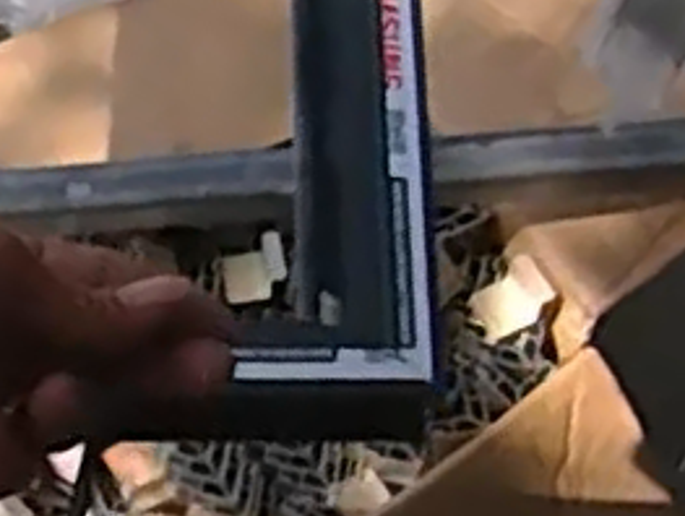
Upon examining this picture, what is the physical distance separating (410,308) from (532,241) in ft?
2.106

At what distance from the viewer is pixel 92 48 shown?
131.5 centimetres

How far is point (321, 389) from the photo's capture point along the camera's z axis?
0.580 metres

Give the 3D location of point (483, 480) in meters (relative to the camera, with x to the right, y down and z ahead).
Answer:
(0.103, 0.163, 1.153)

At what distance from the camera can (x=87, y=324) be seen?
43.5 centimetres

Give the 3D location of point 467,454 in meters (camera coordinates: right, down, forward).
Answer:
(0.091, 0.144, 1.153)

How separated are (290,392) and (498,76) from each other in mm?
738

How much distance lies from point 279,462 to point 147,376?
0.830 metres

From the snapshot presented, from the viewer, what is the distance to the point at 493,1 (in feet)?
4.215

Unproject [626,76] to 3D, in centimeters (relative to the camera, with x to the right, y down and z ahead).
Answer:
(15.8, -10.1, 88.7)

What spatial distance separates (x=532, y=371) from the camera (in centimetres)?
122.9

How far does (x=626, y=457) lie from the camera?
1.188m

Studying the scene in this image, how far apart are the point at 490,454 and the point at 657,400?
0.299m

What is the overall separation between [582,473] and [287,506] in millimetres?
245

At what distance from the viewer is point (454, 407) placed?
1.244 m

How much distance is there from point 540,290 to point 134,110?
15.10 inches

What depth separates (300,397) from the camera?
0.585 meters

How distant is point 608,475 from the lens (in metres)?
1.175
